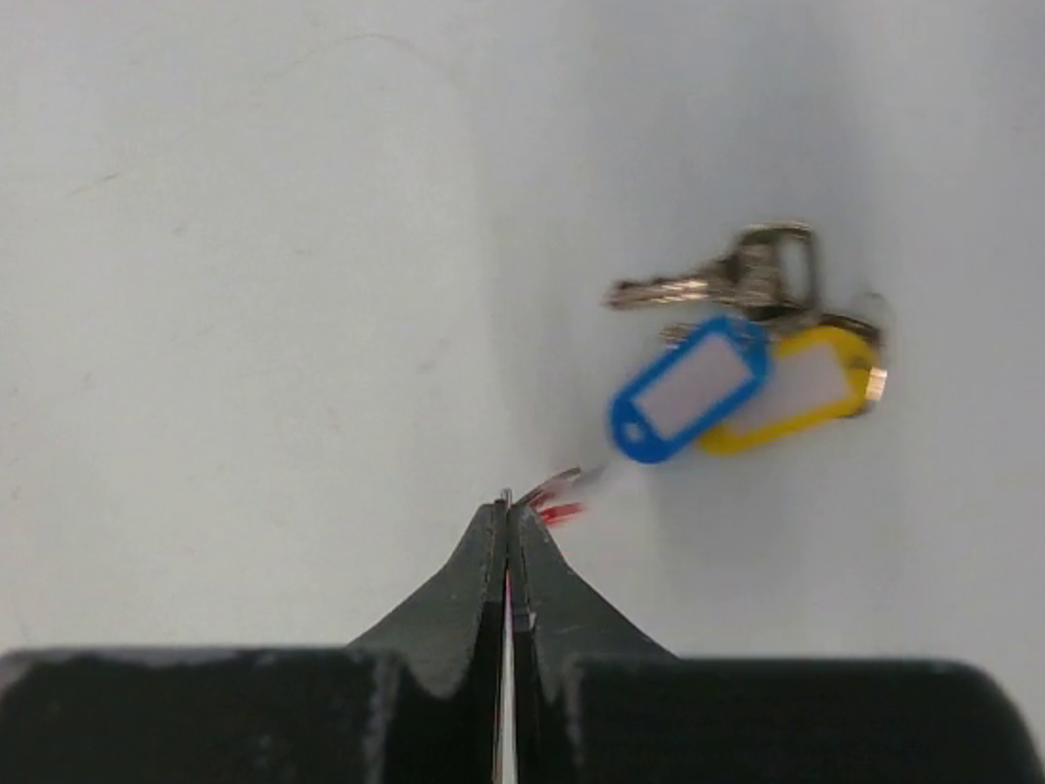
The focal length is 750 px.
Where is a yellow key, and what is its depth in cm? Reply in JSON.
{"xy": [825, 377], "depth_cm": 18.4}
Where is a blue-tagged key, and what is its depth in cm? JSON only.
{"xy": [707, 377], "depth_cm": 19.4}
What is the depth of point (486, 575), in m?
0.10
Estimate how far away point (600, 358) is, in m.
0.21
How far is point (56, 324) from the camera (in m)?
0.30
